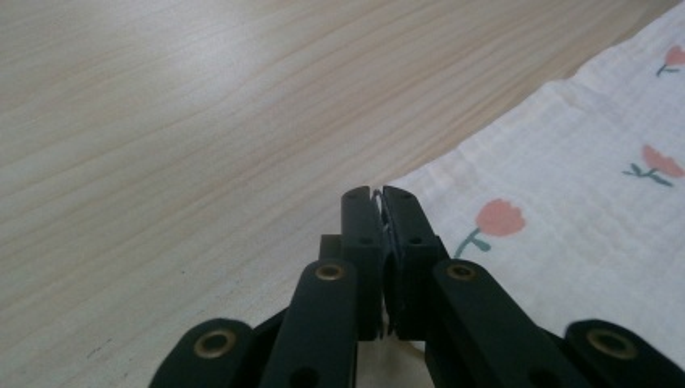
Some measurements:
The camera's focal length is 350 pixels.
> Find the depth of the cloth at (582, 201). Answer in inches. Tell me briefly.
Estimated at 5.4 in.
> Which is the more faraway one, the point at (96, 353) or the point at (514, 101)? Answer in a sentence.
The point at (514, 101), it's more distant.
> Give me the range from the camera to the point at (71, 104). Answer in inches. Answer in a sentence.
Its depth is about 5.5 in.
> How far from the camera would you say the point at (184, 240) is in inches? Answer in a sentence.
I'd say 4.5 in.
